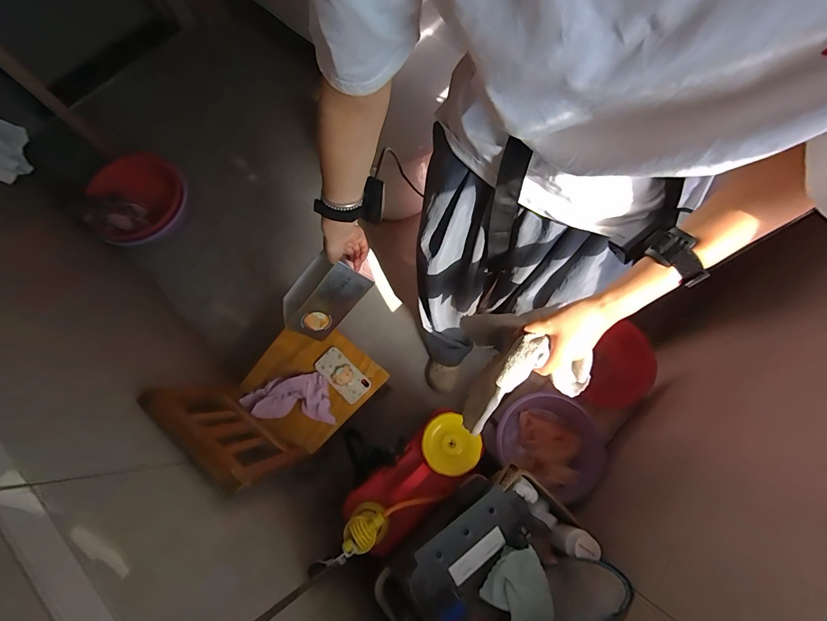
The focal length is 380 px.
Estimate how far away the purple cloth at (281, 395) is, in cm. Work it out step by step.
Edges: (239, 399), (331, 406)
Physical span across the view ≈ 23.4 cm
Apparent span = √((331 - 239)² + (406 - 399)²) = 92 px
Depth = focal length · physical span / apparent span = 380 · 23.4 / 92 = 96.7 cm
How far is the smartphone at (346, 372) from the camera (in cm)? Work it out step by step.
Edges: (321, 355), (363, 396)
Physical span across the view ≈ 15.2 cm
Apparent span = √((363 - 321)² + (396 - 355)²) = 59 px
Depth = focal length · physical span / apparent span = 380 · 15.2 / 59 = 97.9 cm
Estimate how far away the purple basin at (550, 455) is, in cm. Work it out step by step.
Edges: (502, 411), (604, 473)
Physical span across the view ≈ 30.2 cm
Apparent span = √((604 - 502)² + (473 - 411)²) = 119 px
Depth = focal length · physical span / apparent span = 380 · 30.2 / 119 = 96.4 cm
